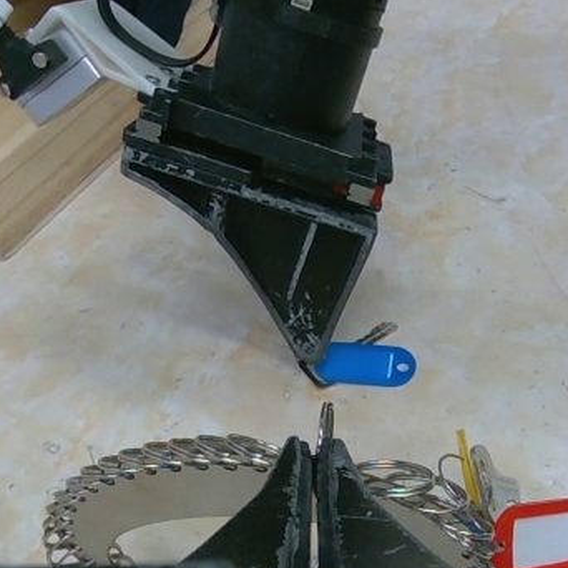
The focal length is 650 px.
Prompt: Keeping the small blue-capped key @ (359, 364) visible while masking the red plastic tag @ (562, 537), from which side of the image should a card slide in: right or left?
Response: Right.

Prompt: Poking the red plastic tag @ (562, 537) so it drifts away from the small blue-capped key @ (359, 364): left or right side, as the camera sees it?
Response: Left.

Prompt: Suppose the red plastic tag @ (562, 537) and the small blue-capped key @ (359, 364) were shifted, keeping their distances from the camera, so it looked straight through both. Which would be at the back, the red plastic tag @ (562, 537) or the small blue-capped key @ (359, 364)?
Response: The small blue-capped key.

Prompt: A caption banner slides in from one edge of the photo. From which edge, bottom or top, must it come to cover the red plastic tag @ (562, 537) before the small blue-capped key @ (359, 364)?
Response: Bottom.

